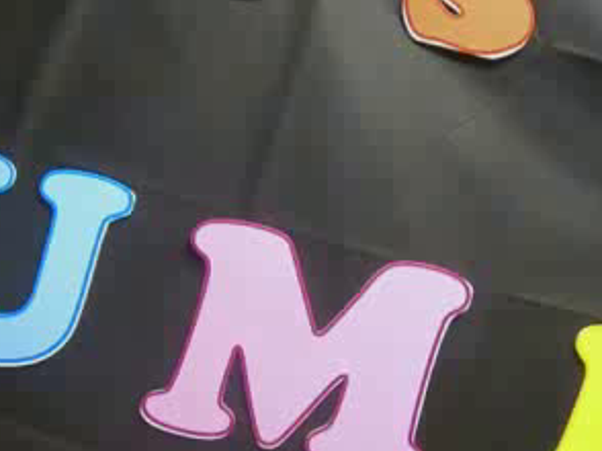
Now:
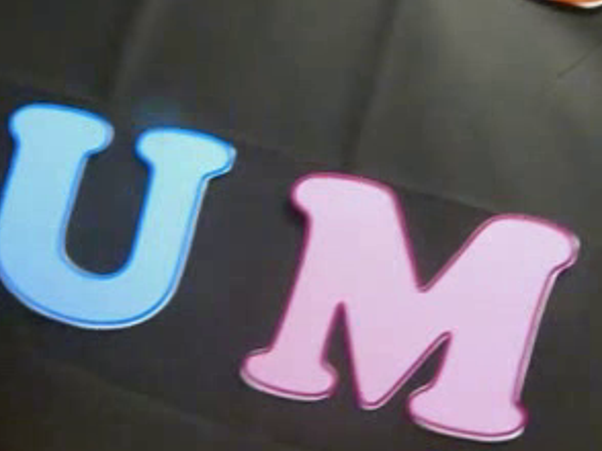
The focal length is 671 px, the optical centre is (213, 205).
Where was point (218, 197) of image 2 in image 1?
[118, 240]
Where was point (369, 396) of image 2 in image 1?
[266, 436]
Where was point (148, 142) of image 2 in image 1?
[51, 183]
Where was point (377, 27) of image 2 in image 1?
[281, 75]
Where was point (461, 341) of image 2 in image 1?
[358, 382]
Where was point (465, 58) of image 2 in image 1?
[365, 106]
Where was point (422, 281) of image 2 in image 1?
[318, 325]
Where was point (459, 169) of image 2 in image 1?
[356, 216]
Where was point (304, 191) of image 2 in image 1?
[203, 236]
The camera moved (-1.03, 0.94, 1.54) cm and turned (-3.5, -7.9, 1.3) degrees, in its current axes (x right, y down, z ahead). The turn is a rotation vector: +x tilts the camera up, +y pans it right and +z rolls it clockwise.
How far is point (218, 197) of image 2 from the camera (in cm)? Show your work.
Match in image 1: (118, 240)
Lens distortion: small
Corrected for the turn = (118, 240) rotated by (3.5, 7.9, -1.3) degrees = (212, 200)
Shift in x = 212 - 218 = -6 px, too small to triangulate
Depth ≈ 87.7 cm
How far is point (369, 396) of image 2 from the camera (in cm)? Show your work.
Match in image 1: (266, 436)
Lens distortion: too large to triangulate
Depth ≈ 78.4 cm
